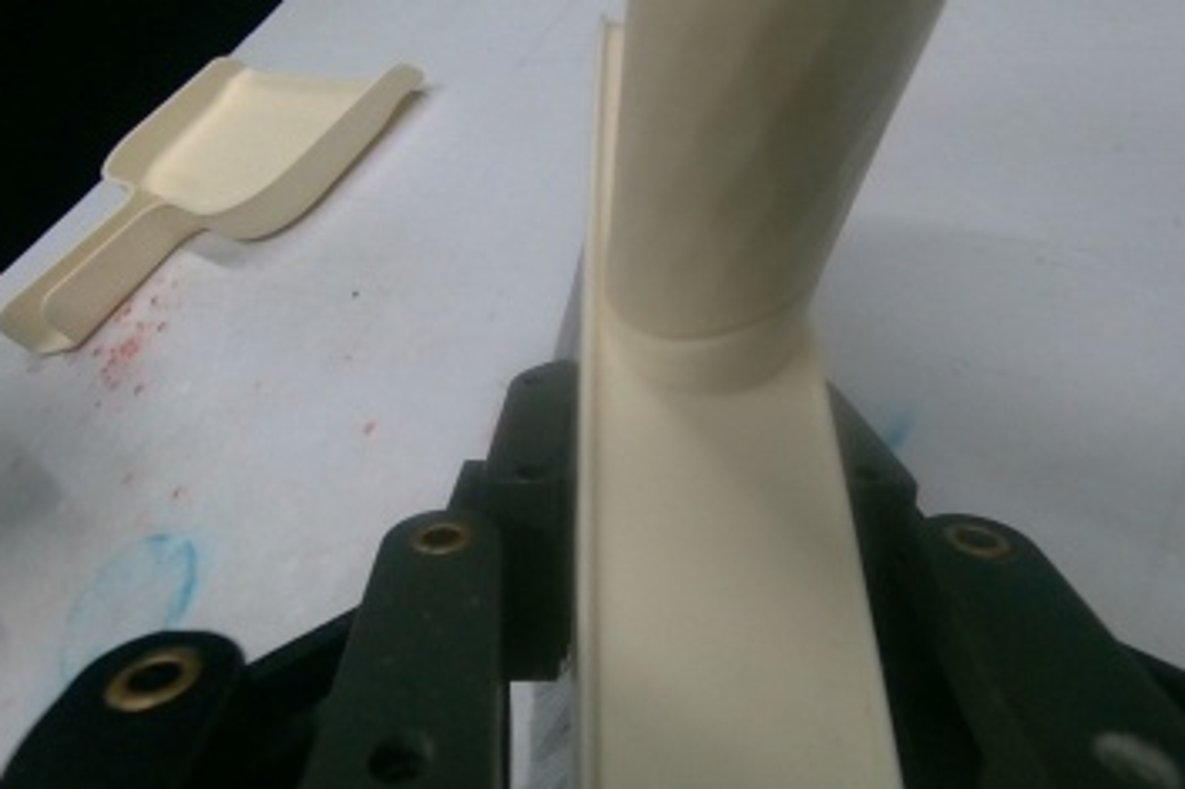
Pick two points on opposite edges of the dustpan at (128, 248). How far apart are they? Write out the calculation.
Physical size ≈ 18.2 cm
Edges: (20, 344), (324, 78)
Apparent size = √((324 - 20)² + (344 - 78)²) = 404 px
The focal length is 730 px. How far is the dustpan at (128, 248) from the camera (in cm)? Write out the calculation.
Distance = focal length · physical size / apparent size = 730 · 18.2 / 404 = 32.9 cm
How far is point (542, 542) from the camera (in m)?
0.079
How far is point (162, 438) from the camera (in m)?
0.246
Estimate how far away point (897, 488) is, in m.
0.082
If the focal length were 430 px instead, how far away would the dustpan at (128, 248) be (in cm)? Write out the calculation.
Distance = focal length · physical size / apparent size = 430 · 18.2 / 404 = 19.4 cm
